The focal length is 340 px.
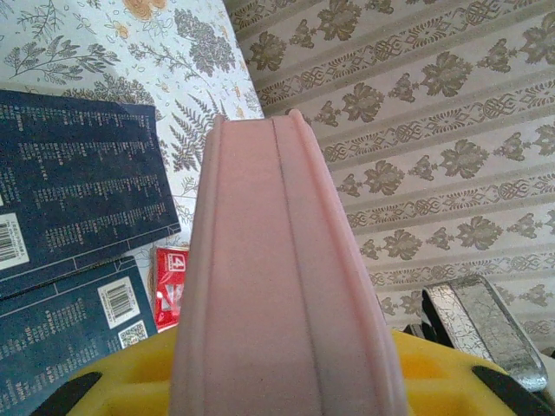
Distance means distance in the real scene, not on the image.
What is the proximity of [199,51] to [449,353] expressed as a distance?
0.48 meters

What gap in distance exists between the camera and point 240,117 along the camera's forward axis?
1.703ft

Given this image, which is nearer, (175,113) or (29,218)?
(29,218)

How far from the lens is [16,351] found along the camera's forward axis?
204mm

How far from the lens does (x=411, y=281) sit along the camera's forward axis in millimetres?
683

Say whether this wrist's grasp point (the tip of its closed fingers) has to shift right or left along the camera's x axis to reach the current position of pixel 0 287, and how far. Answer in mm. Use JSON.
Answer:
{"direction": "left", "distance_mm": 173}

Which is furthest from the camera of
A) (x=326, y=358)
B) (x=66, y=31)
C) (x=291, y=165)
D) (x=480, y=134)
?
(x=480, y=134)

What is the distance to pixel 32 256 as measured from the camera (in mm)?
222

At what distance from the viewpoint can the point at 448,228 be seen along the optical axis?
0.62 metres

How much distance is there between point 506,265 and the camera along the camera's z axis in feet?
1.99

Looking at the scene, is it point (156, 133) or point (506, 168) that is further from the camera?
point (506, 168)

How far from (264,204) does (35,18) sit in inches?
12.00

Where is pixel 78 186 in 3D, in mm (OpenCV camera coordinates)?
(-155, -17, 257)

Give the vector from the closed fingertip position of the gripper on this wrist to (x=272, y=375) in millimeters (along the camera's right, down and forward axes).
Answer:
(-3, -9, -42)

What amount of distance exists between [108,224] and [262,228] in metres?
0.24

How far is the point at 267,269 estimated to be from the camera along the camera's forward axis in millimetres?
66

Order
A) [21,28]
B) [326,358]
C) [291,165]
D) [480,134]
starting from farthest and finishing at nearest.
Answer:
[480,134], [21,28], [291,165], [326,358]

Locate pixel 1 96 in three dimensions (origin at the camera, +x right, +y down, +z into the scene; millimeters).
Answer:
(-181, -73, 217)

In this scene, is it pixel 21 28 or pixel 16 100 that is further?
pixel 21 28

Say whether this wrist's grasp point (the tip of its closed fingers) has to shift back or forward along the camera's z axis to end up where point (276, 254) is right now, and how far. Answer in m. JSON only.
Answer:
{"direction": "back", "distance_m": 0.025}

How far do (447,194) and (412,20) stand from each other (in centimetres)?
29.2

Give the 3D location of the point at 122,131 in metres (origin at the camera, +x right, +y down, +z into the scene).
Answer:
(-0.142, -0.070, 0.303)

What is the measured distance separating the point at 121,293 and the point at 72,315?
0.04 meters

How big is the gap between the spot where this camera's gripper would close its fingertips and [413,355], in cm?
3.6

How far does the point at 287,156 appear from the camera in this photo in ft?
0.31

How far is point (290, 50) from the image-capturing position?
59.5 cm

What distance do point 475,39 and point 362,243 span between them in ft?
1.29
